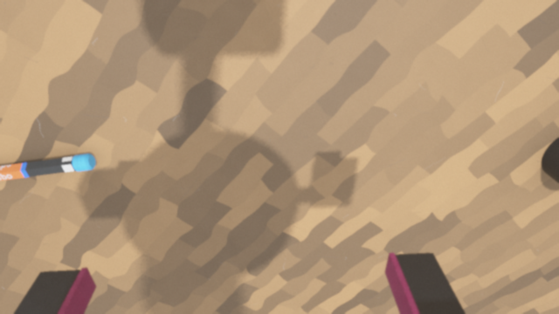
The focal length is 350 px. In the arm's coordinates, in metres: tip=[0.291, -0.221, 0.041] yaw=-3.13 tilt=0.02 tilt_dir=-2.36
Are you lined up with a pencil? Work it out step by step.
Pencil: at (47, 166)
Where the gripper would land: (247, 119)
Error right in the picture: about -0.111 m
Error up in the picture: about -0.019 m
Picture right, in the arm's axes = (cos(yaw), sin(yaw)) = (cos(-3.13), sin(-3.13)) = (-1.000, -0.012)
Picture up, in the arm's axes = (-sin(yaw), cos(yaw)) = (0.012, -1.000)
Move = error right * picture right + error up * picture up = -0.111 * (-1.000, -0.012) + (-0.019) * (0.012, -1.000) = (0.111, 0.020) m
Goal = tip + move = (0.291, -0.221) + (0.111, 0.020) = (0.402, -0.201) m
Distance to move = sqrt(0.111^2 + 0.020^2) = 0.113 m
Lined up (within 0.02 m)? 0.113 >= 0.02, so no
